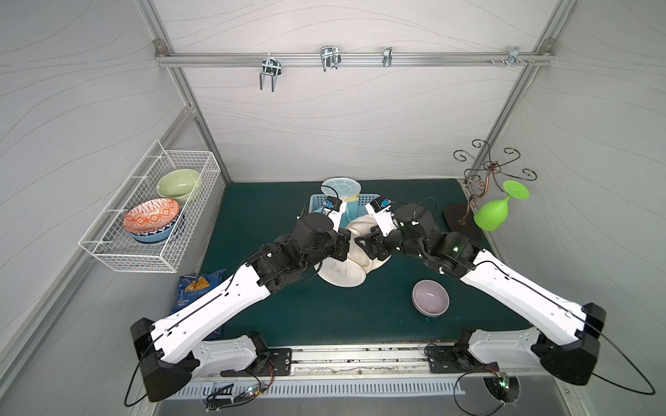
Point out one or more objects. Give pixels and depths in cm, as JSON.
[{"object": "green plastic wine glass", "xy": [492, 215], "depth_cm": 81.5}]
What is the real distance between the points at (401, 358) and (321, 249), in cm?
51.6
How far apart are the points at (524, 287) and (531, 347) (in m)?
0.148
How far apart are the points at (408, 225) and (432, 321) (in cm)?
49.7
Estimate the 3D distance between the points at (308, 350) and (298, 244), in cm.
47.3
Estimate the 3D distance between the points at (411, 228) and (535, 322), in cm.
25.5
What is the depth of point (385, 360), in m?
0.766
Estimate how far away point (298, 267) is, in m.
0.490
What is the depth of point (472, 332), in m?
0.665
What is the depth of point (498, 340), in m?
0.571
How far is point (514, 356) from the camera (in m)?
0.531
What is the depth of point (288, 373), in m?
0.737
